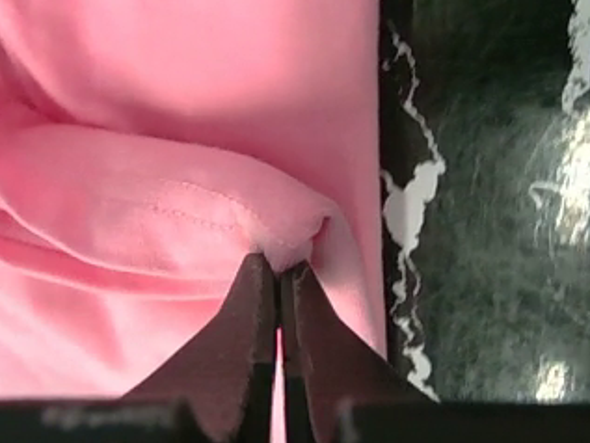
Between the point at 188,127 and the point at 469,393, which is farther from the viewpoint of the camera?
the point at 469,393

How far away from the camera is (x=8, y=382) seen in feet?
0.770

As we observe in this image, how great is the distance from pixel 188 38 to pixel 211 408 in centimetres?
10.7

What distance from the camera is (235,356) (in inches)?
3.65

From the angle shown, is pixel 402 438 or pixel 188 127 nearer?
pixel 402 438

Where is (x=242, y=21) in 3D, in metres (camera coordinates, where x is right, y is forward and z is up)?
(-0.011, 0.155, 0.043)

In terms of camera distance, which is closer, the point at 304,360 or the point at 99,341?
the point at 304,360

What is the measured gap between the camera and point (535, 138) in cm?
16.3

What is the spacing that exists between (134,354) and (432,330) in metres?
0.082

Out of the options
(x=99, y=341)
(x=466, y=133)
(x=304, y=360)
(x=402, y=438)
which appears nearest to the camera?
(x=402, y=438)

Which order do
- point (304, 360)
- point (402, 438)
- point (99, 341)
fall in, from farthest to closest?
point (99, 341) → point (304, 360) → point (402, 438)

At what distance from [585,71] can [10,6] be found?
0.136 meters

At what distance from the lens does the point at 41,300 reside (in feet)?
0.647

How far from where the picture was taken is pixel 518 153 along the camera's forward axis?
0.167 metres

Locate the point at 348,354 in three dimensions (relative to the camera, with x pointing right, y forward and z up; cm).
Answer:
(0.7, 9.4, -1.7)

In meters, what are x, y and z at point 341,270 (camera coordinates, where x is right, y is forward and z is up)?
(0.010, 0.166, -0.011)

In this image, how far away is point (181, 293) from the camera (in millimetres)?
177

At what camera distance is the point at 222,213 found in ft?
0.490

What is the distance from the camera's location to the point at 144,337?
19.4cm

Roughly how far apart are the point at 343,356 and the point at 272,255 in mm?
51

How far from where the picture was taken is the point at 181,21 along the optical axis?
0.162 m

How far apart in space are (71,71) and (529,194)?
116 mm
